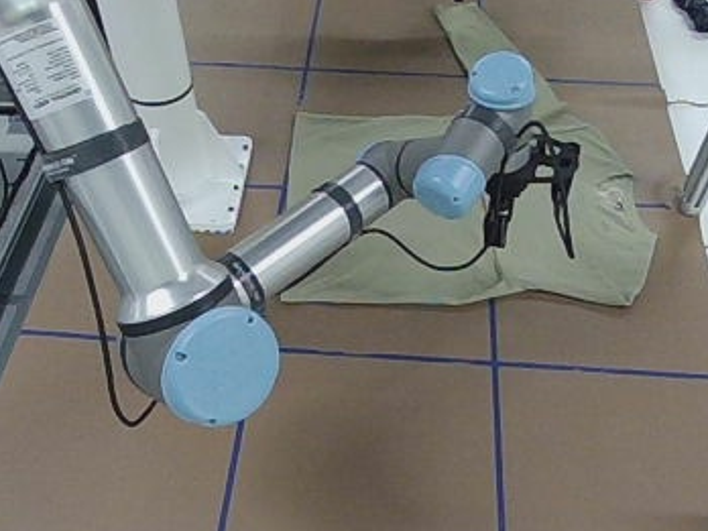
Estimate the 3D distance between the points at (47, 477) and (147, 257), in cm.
59.0
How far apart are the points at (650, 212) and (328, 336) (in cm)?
68.5
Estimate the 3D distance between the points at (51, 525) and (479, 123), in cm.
79.4
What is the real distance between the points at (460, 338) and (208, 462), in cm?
46.4
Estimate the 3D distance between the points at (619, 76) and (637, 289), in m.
0.657
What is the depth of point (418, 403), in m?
1.192
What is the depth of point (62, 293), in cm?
131.0
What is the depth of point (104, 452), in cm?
114.4
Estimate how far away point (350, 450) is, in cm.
114.2
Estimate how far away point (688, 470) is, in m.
1.122
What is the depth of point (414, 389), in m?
1.209
